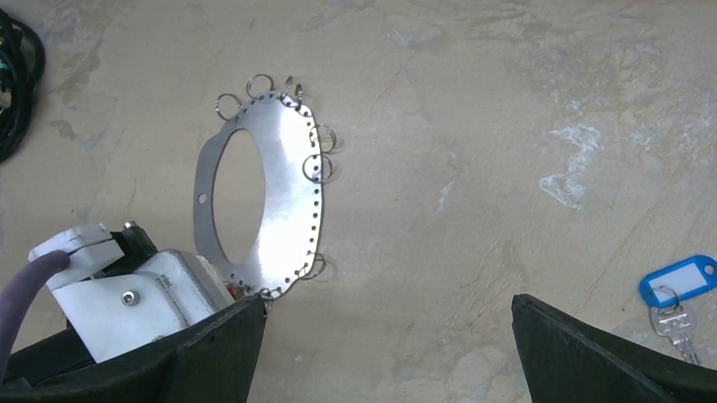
1. What is the lateral distance, with direction, from the gripper tips to the blue-tagged key @ (688, 278)?
7.3 inches to the right
2. State the lateral offset of the silver key @ (674, 319) with respect to the gripper tips.
7.0 inches to the right
3. Please estimate how far the blue-tagged key @ (688, 278) lies ahead of the gripper tips along its pointing axis.
3.3 inches
